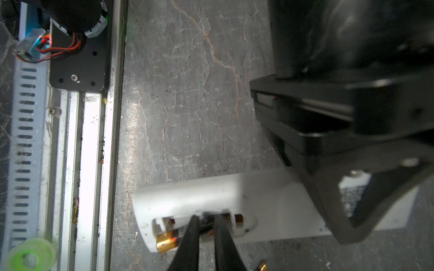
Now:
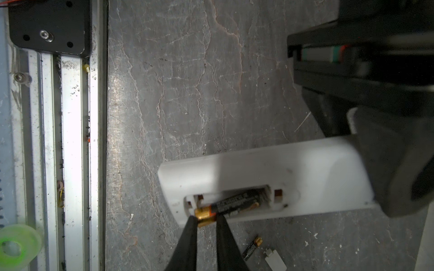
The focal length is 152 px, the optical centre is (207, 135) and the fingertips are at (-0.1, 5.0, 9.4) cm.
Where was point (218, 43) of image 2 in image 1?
[215, 74]
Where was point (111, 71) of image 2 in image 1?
[124, 103]
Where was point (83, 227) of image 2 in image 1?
[92, 243]
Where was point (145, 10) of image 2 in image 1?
[153, 52]
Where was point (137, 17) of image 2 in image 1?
[147, 58]
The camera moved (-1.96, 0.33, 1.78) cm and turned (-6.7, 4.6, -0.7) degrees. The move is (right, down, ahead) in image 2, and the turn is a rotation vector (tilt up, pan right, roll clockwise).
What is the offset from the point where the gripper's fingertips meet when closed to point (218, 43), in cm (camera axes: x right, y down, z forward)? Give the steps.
Same point in image 1: (215, 74)
Lens distortion: small
With the camera's turn undone = (215, 74) rotated by (6.7, -4.6, 0.7) degrees = (204, 52)
Shift in x = 204 - 218 = -14 px
Pixels from centre = 204 - 207 = -3 px
Depth = (focal length × move right - pixels from centre × move ahead) / shift = (152 × (-1.96) - (-3) × 1.78) / (-14) = (-297.92 - (-5.34)) / (-14) = -292.58 / (-14) = 20.9 cm
Right of the camera ≈ 1.4 cm
Down from the camera ≈ -11.9 cm
From the fingertips = (right, down, depth) - fingertips = (1.4, -11.9, 20.9) - (-0.1, 5.0, 9.4) = (1.5, -16.9, 11.5) cm
If I closed now, would that point be between the fingertips? no
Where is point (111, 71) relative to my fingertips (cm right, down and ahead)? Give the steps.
Same point in image 1: (124, 103)
Lens distortion: small, but non-square pixels can throw off triangulation
Depth by eye ≈ 19.4 cm
Right of the camera ≈ -12.3 cm
Down from the camera ≈ -7.7 cm
From the fingertips = (right, down, depth) - fingertips = (-12.3, -7.7, 19.4) - (-0.1, 5.0, 9.4) = (-12.2, -12.7, 10.0) cm
If I closed now, would that point be between the fingertips? no
